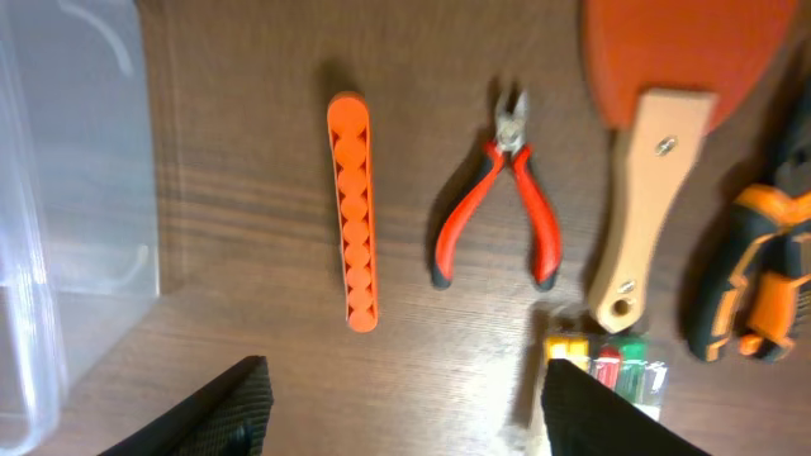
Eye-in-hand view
> From the tips of the fingers, how far forward along the approach axis is the red pliers seen at (508, 145)?
[A] 132 millimetres
[B] 193 millimetres
A
> how much do i slide the jaws over and up or down so they're lined up on the red pliers seen at (508, 145)
[A] right 52 millimetres and down 23 millimetres
[B] left 52 millimetres and up 23 millimetres
[C] left 52 millimetres and down 23 millimetres
[D] right 52 millimetres and up 23 millimetres
D
